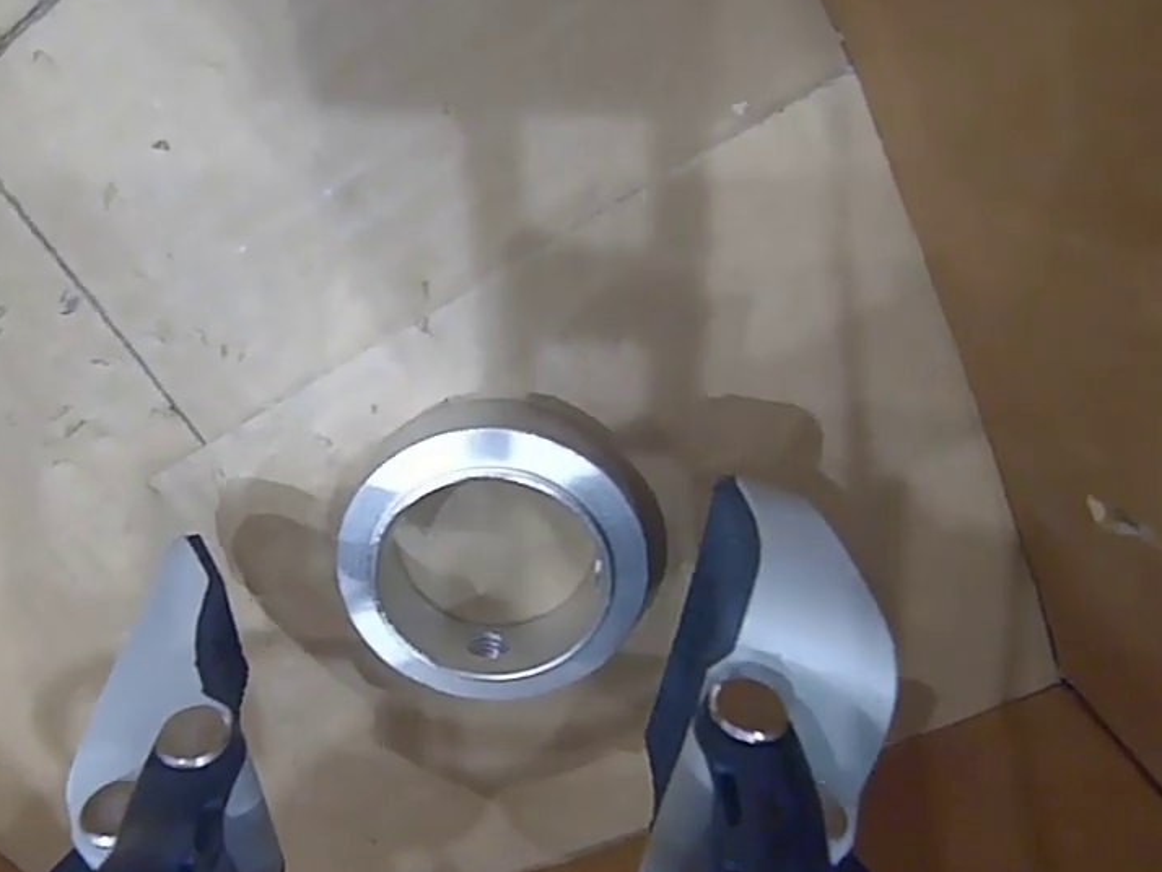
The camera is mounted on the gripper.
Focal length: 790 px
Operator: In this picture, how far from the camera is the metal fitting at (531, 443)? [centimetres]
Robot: Somewhere near 12 cm.
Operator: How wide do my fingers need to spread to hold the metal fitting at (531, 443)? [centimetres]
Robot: The metal fitting at (531, 443): about 5 cm.
